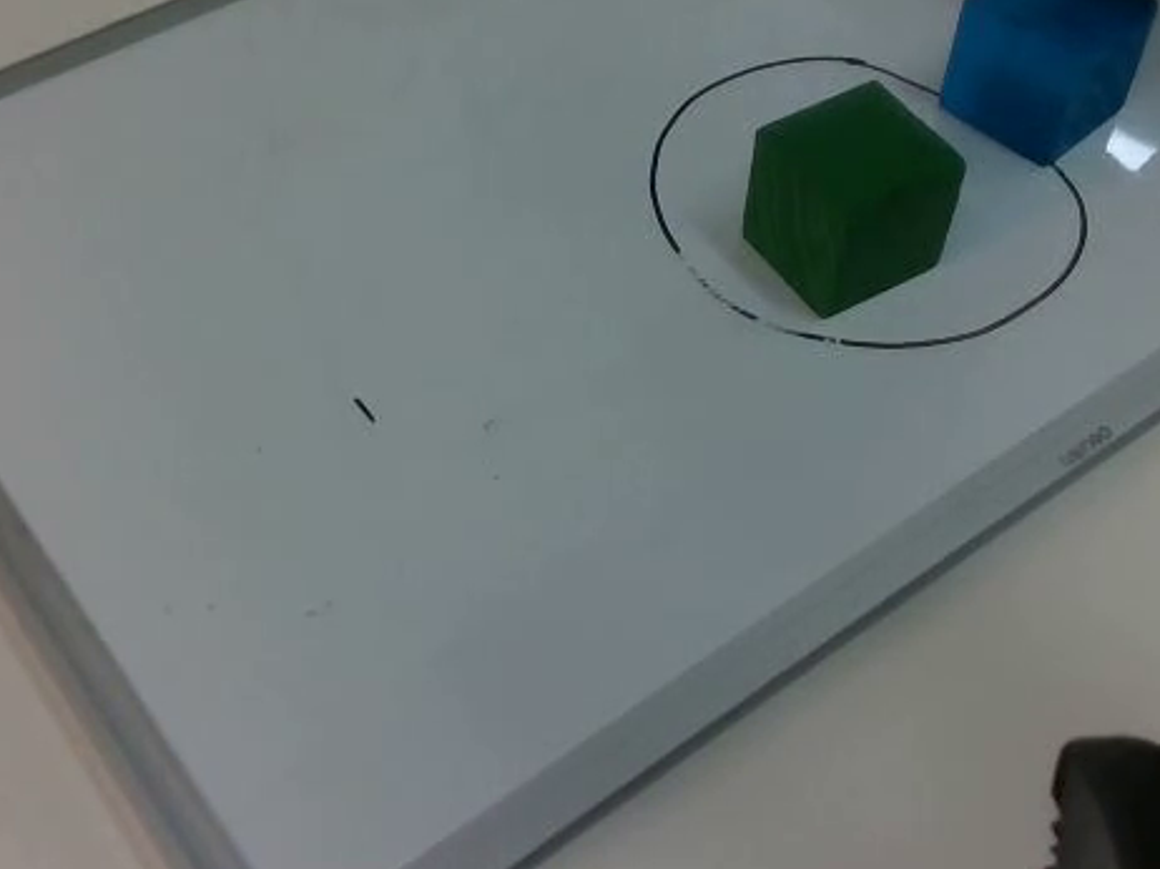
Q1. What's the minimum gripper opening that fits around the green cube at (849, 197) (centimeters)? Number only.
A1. 7.2

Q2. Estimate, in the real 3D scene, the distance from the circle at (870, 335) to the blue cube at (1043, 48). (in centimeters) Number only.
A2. 12.0

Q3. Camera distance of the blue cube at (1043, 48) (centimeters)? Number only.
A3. 53.5

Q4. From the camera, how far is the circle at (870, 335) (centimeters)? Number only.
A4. 51.4

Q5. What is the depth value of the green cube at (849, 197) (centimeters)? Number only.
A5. 48.4

